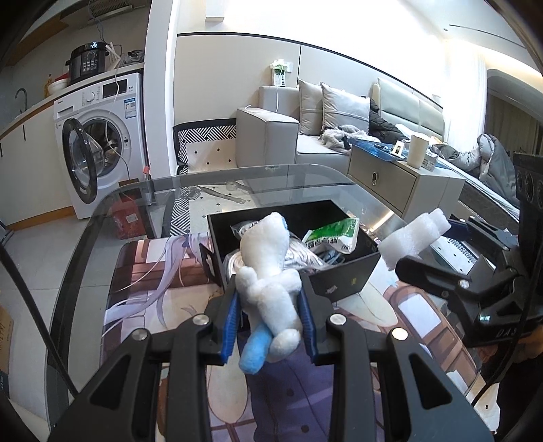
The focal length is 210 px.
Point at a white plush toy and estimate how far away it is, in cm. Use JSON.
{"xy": [268, 290], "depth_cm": 8.9}
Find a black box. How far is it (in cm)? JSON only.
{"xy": [336, 283], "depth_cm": 20.7}
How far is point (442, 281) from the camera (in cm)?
9.0
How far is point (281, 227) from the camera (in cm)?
13.0
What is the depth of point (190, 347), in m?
0.06
